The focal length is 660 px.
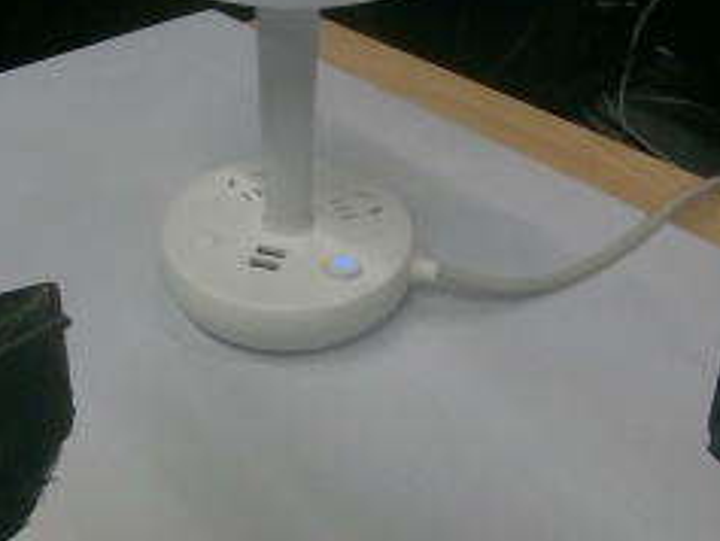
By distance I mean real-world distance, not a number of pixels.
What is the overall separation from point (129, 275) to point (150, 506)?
0.124m

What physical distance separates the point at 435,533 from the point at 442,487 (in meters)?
0.018

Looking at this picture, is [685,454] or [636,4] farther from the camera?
[636,4]

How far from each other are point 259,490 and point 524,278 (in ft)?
0.549

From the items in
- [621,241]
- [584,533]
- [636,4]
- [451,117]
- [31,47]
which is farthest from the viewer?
[636,4]

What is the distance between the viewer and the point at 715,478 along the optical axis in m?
0.251

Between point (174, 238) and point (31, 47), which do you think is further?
point (31, 47)

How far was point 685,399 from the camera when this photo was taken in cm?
27.8

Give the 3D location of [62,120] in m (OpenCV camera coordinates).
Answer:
(-0.193, -0.097, 0.416)

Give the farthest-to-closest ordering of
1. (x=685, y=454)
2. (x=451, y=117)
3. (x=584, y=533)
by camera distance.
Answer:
(x=451, y=117) > (x=685, y=454) > (x=584, y=533)

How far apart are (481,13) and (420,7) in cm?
14.5

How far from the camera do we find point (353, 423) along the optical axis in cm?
25.7

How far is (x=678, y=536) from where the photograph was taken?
0.232m

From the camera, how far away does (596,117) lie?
1688 millimetres

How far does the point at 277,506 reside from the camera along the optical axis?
0.228m

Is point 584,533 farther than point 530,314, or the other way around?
point 530,314

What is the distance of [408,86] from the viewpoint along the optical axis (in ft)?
1.705

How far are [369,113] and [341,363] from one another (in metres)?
0.218

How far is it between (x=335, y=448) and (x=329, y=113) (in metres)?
0.257

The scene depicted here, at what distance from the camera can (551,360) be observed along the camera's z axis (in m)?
0.289

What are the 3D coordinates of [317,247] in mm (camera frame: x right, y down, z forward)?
(-19, -10, 288)

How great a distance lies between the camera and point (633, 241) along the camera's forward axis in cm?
34.9

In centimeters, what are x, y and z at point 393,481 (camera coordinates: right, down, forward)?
(1.2, 7.6, 23.9)
